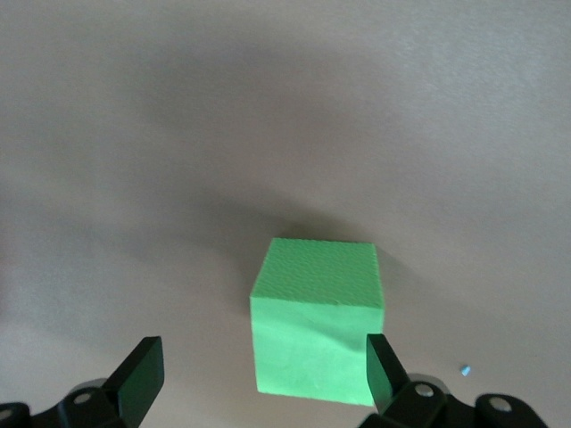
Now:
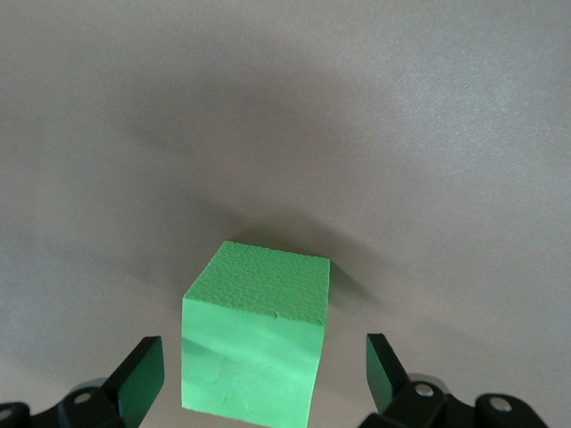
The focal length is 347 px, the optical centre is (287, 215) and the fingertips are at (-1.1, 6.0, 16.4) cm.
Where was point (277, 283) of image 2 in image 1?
[330, 273]
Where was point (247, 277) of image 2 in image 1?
[303, 271]
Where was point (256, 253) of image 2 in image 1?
[304, 246]
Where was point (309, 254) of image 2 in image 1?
[353, 241]
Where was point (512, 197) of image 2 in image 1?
[545, 169]
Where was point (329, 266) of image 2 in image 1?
[375, 250]
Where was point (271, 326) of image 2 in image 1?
[333, 313]
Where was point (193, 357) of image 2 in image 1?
[264, 347]
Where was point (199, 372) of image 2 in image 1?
[271, 360]
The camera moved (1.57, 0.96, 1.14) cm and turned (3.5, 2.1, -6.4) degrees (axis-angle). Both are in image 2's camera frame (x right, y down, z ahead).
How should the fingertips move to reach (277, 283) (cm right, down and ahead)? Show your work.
Match in image 1: (330, 273)
Lens distortion: small
With the camera's turn undone = (330, 273) rotated by (-3.5, -2.1, 6.4) degrees = (310, 299)
Parallax in x = 310 - 277 = 33 px
Pixels from centre = 310 - 287 = 23 px
Depth = (focal length × move right - pixels from centre × move ahead) / parallax = (347 × 1.57 - 23 × 1.14) / 33 = (544.79 - 26.22) / 33 = 518.57 / 33 = 15.7 cm
Right of the camera = (x - centre x) × depth / focal length = (277 - 287) × 15.7 / 347 = -0.5 cm
Down from the camera = (y - centre y) × depth / focal length = (283 - 215) × 15.7 / 347 = 3.1 cm
From the fingertips = (right, down, depth) - fingertips = (-0.5, 3.1, 15.7) - (-1.1, 6.0, 16.4) = (0.6, -2.9, -0.7) cm
Between the fingers? no
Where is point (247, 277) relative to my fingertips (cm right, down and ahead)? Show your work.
Match in image 1: (303, 271)
Lens distortion: small
With the camera's turn undone = (303, 271) rotated by (-3.5, -2.1, 6.4) degrees = (283, 294)
Parallax in x = 283 - 247 = 36 px
Pixels from centre = 283 - 287 = -4 px
Depth = (focal length × move right - pixels from centre × move ahead) / parallax = (347 × 1.57 - (-4) × 1.14) / 36 = (544.79 - (-4.56)) / 36 = 549.35 / 36 = 15.3 cm
Right of the camera = (x - centre x) × depth / focal length = (247 - 287) × 15.3 / 347 = -1.8 cm
Down from the camera = (y - centre y) × depth / focal length = (277 - 215) × 15.3 / 347 = 2.7 cm
From the fingertips = (right, down, depth) - fingertips = (-1.8, 2.7, 15.3) - (-1.1, 6.0, 16.4) = (-0.7, -3.3, -1.1) cm
Between the fingers? no
